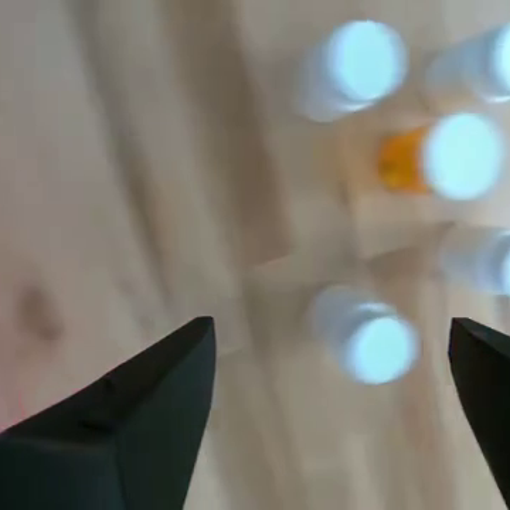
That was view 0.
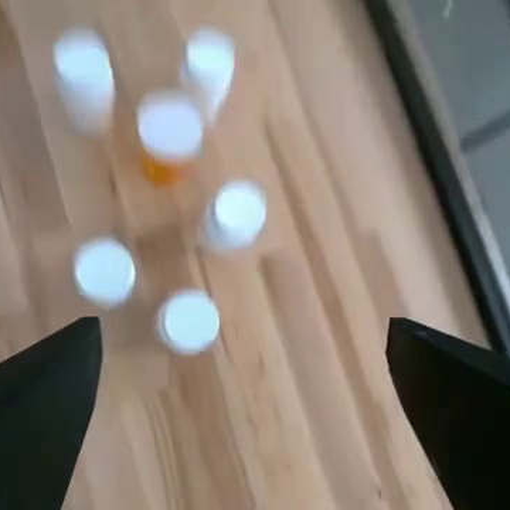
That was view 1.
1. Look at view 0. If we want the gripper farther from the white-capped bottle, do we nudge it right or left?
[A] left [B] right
[A]
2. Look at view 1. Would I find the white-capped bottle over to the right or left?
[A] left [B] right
[A]
